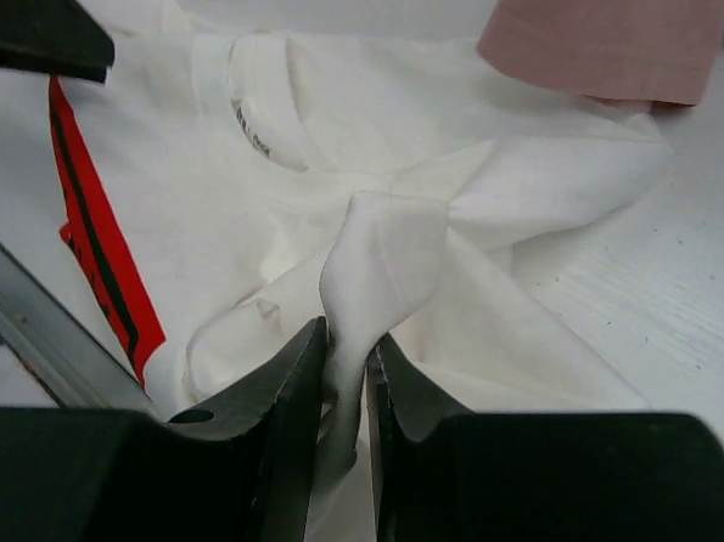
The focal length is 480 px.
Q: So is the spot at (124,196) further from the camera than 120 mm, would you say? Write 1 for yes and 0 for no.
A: 1
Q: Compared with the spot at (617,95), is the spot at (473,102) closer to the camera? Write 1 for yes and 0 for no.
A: 0
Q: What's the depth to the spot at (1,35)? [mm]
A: 205 mm
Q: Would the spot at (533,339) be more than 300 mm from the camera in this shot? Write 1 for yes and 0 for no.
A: 0
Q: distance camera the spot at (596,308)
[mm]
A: 253 mm
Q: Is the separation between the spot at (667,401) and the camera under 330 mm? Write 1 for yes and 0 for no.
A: 1
